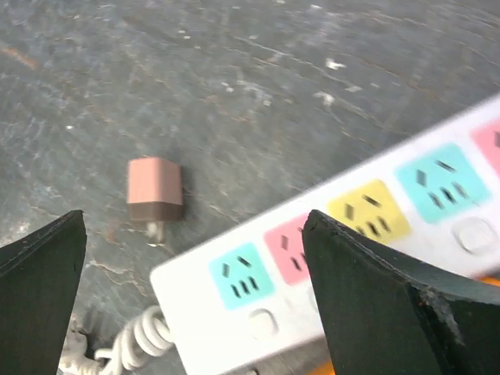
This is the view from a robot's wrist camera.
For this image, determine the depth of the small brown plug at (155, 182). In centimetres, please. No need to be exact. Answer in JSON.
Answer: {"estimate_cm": 25}
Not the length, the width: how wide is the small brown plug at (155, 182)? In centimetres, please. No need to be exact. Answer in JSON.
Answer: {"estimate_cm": 4}
